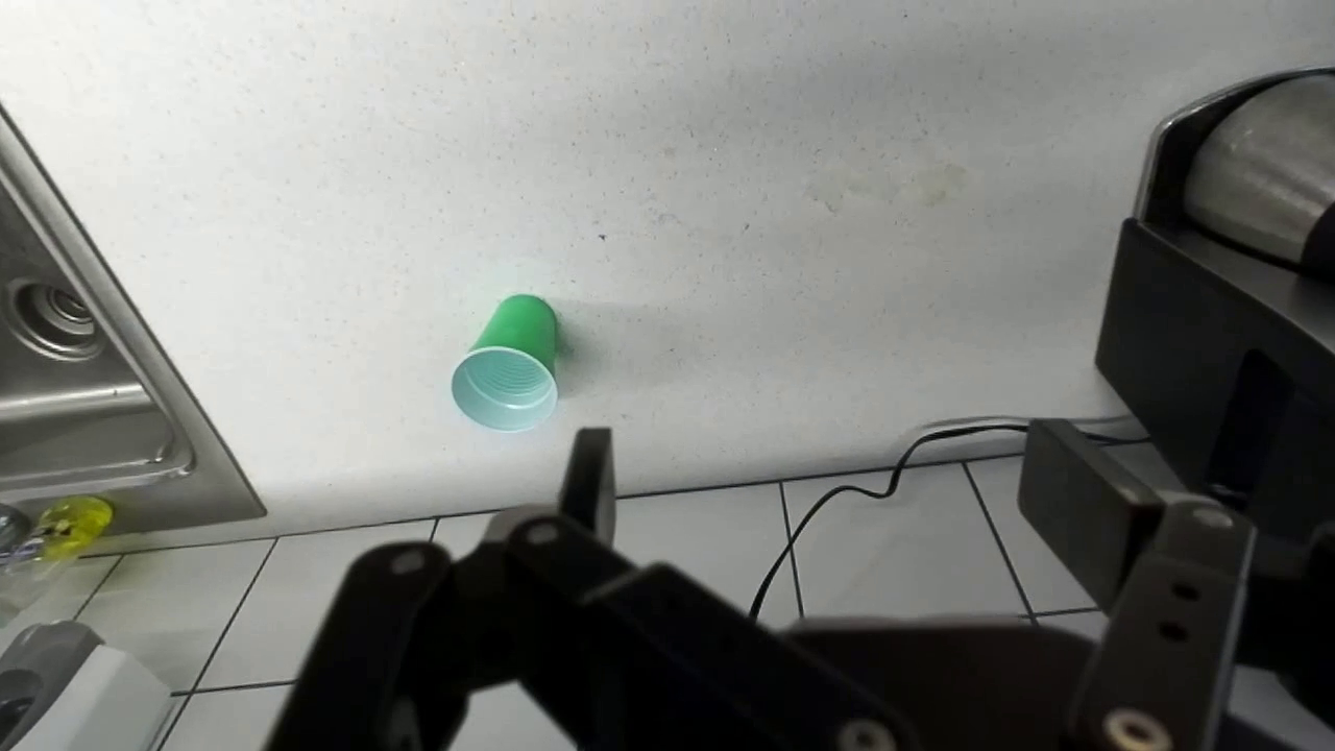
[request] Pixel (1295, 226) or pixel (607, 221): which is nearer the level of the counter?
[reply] pixel (607, 221)
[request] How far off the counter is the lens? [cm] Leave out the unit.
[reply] 62.8
